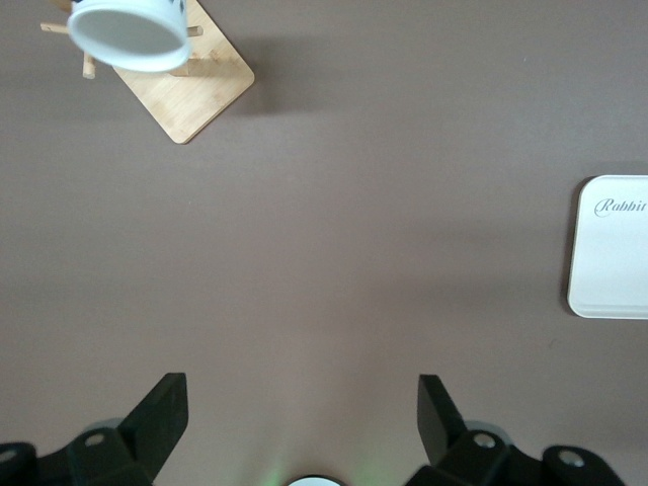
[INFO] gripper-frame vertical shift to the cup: 22.9 cm up
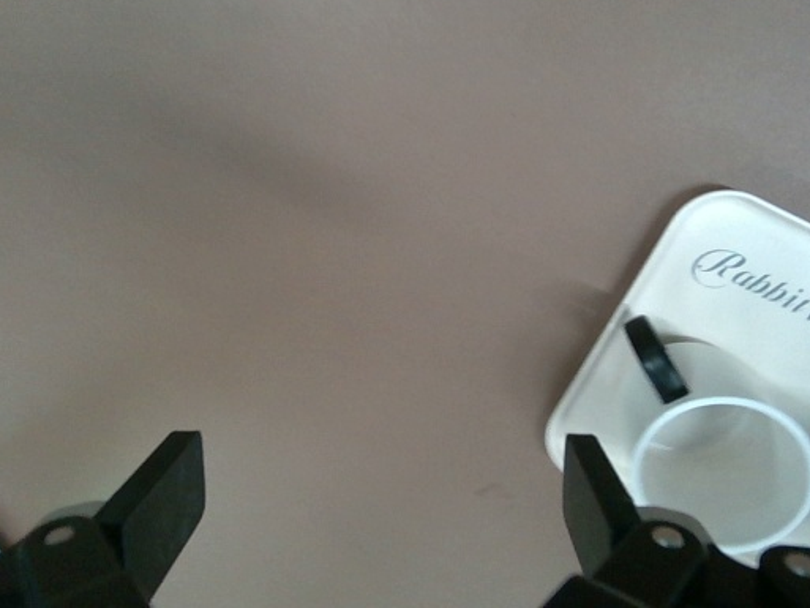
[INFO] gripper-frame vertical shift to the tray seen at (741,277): 1.8 cm up
